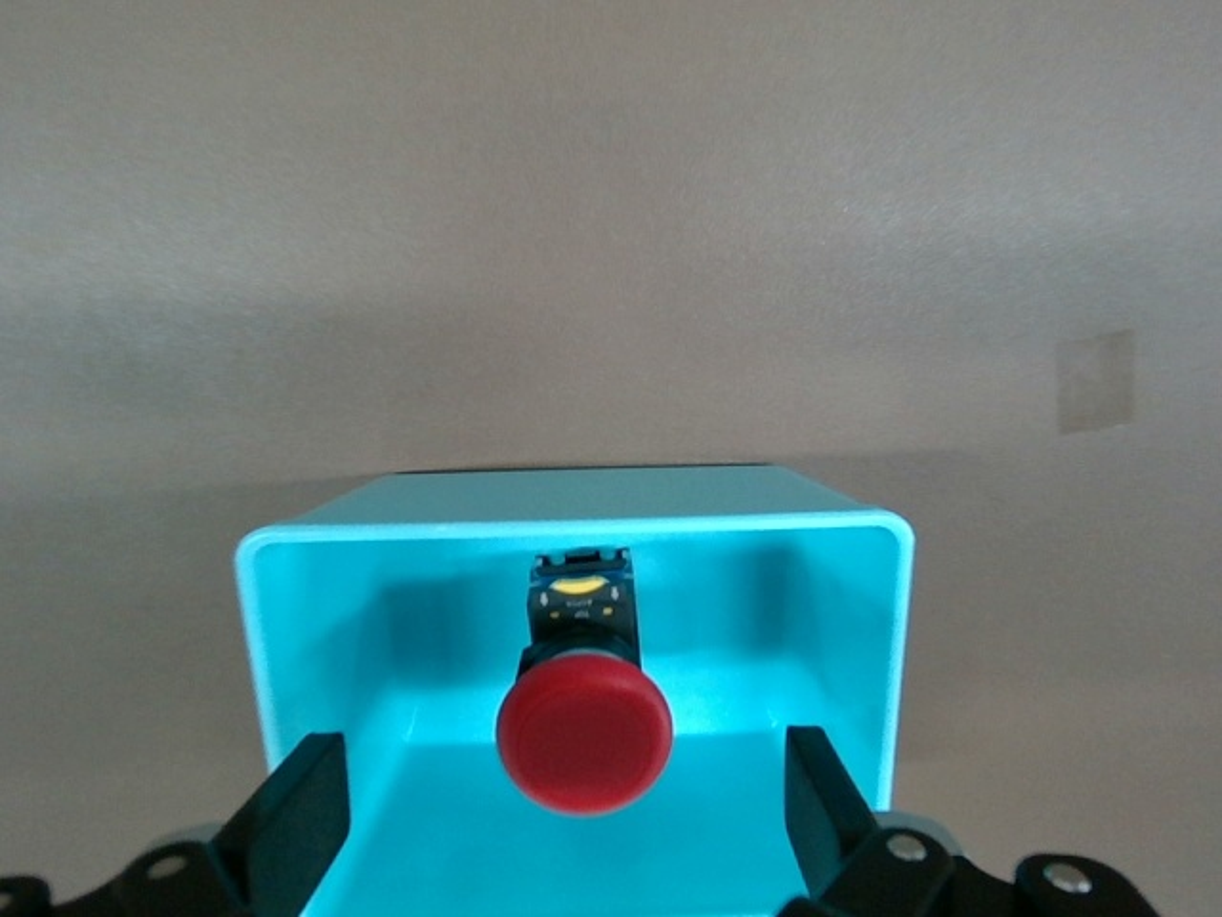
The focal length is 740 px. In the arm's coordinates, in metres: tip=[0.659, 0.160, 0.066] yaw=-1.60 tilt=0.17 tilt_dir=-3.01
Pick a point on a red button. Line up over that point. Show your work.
Red button: at (583, 725)
Spot straight below the gripper: (570, 746)
Gap right in the picture: about 0.003 m
Gap up in the picture: about 0.011 m
Picture right, in the arm's axes = (cos(yaw), sin(yaw)) = (cos(-1.60), sin(-1.60)) = (-0.029, -1.000)
Picture up, in the arm's axes = (-sin(yaw), cos(yaw)) = (1.000, -0.029)
Move = gap right * picture right + gap up * picture up = 0.003 * (-0.029, -1.000) + 0.011 * (1.000, -0.029) = (0.011, -0.003) m
New position = tip + move = (0.659, 0.160) + (0.011, -0.003) = (0.670, 0.157) m
Distance to move = sqrt(0.011^2 + (-0.003)^2) = 0.011 m
Lined up already (within 0.02 m)? 0.011 < 0.02, so yes
